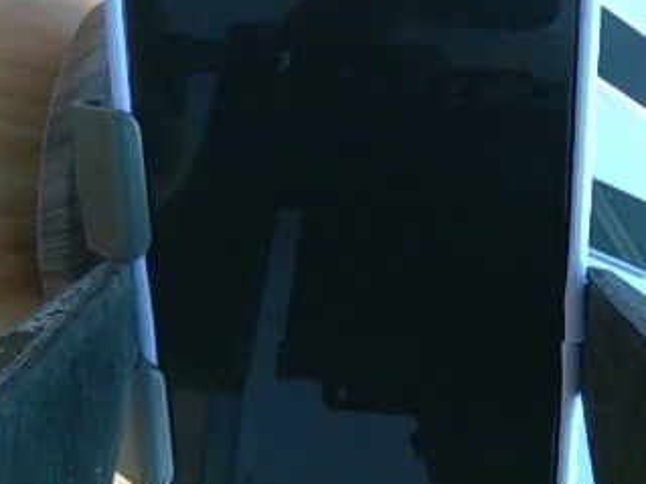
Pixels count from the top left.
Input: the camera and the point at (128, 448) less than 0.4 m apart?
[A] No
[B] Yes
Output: B
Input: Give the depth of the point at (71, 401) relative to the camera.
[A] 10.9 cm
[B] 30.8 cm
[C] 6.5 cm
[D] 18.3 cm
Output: A
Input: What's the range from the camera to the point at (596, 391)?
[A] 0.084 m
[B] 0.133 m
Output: B
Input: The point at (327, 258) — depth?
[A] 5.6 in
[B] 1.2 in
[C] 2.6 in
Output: A
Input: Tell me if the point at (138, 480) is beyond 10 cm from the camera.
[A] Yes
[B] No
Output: A
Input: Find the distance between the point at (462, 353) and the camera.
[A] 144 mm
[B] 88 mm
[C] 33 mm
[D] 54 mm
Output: A
